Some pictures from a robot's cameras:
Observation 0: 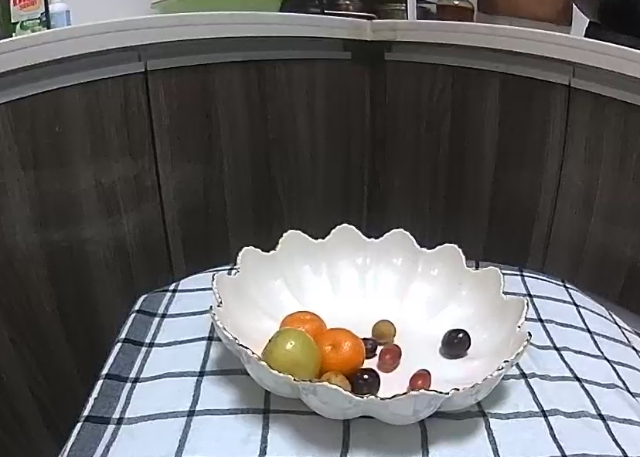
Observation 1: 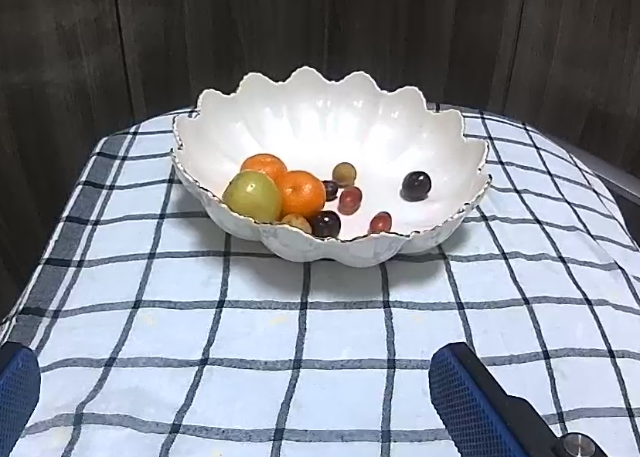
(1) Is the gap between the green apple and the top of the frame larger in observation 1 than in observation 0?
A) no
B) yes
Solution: A
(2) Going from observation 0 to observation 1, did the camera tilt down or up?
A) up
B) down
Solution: B
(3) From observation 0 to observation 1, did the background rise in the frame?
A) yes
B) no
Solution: A
